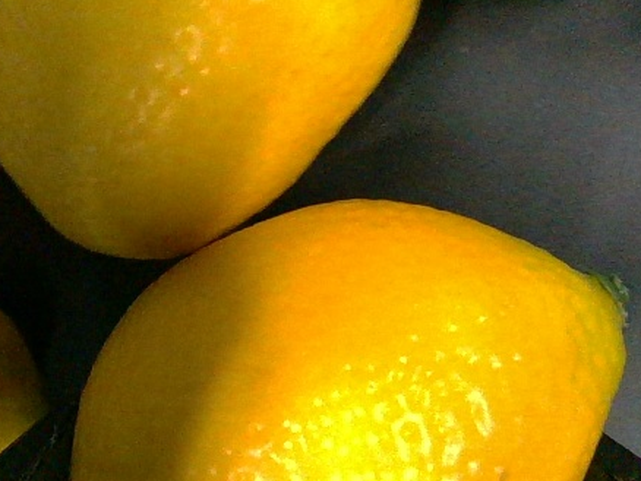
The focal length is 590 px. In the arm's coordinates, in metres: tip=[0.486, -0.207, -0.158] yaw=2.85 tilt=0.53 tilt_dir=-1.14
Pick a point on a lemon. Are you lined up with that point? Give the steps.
Lemon: at (379, 369)
Spot straight below the gripper: (306, 418)
Offset right in the picture ≈ 0.017 m
Offset up in the picture ≈ 0.019 m
Picture right, in the arm's axes = (cos(yaw), sin(yaw)) = (cos(2.85), sin(2.85)) = (-0.958, 0.287)
Picture up, in the arm's axes = (-sin(yaw), cos(yaw)) = (-0.287, -0.958)
Move = offset right × picture right + offset up × picture up = 0.017 × (-0.958, 0.287) + 0.019 × (-0.287, -0.958) = (-0.022, -0.013) m
New position = tip + move = (0.486, -0.207) + (-0.022, -0.013) = (0.464, -0.220) m
Distance to move = √((-0.022)² + (-0.013)²) = 0.026 m
Lined up (within 0.02 m)? 0.026 ≥ 0.02, so no
